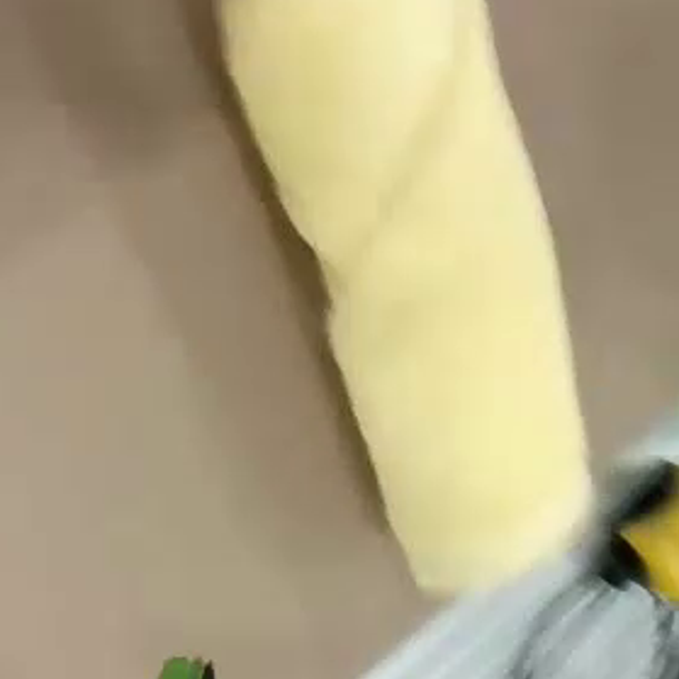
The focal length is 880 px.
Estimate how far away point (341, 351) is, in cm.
28.5
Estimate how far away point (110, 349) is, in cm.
26.6
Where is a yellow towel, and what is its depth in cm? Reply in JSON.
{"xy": [354, 37], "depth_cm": 21.7}
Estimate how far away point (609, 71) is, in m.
0.361
